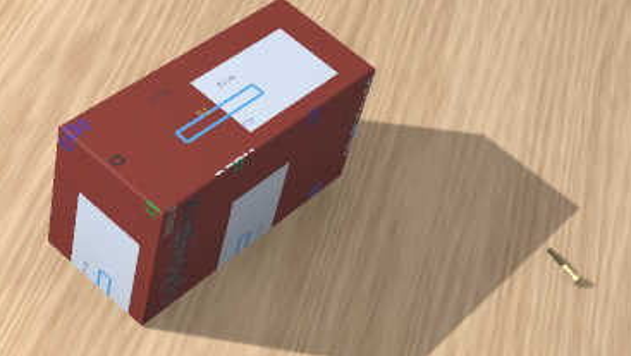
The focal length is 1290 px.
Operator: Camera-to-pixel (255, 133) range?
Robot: Around 53.4cm.
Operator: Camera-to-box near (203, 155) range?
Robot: Around 52.1cm.
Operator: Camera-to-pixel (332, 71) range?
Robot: Around 56.7cm.
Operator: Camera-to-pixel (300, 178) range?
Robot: Around 58.7cm.
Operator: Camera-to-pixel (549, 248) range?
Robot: Around 62.1cm.
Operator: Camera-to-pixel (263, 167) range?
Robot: Around 54.6cm.
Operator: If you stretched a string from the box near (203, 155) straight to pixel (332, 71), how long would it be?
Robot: Close to 7.9cm.
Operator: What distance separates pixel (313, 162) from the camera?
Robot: Roughly 58.8cm.
